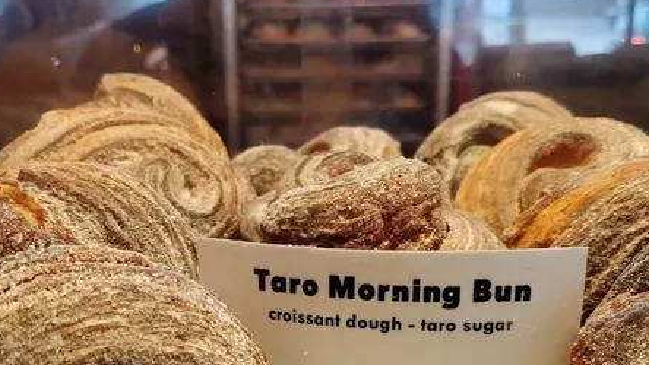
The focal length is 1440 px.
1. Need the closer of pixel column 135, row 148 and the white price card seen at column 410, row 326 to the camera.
The white price card seen at column 410, row 326 is in front.
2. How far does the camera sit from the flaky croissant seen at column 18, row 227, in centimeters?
Looks like 38.9 centimetres.
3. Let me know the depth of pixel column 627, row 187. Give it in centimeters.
39.8 centimetres.
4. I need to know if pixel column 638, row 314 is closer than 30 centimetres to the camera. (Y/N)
N
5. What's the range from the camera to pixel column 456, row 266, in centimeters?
The camera is 37.2 centimetres from pixel column 456, row 266.
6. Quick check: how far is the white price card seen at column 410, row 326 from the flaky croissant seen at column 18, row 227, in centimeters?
About 10.9 centimetres.
